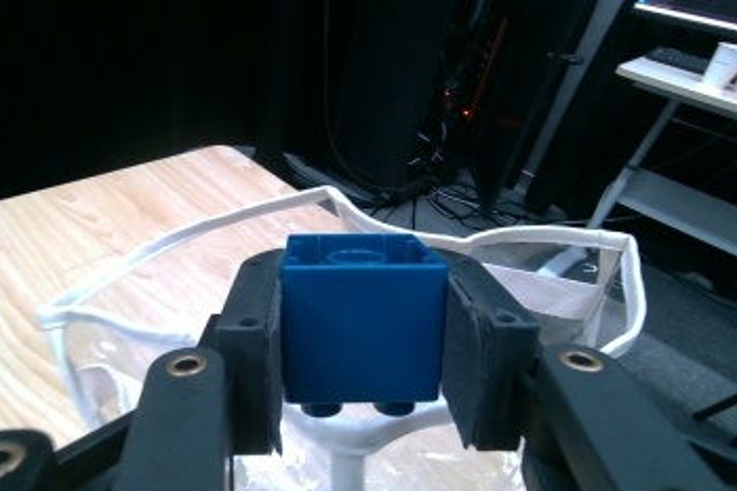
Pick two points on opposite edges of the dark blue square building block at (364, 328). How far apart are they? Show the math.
Physical size ≈ 3.9 cm
Edge pixels: (364, 234), (364, 401)
Apparent size = 401 - 234 = 167 px
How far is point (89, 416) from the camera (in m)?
0.23
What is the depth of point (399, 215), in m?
1.88
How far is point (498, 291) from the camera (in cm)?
8.3
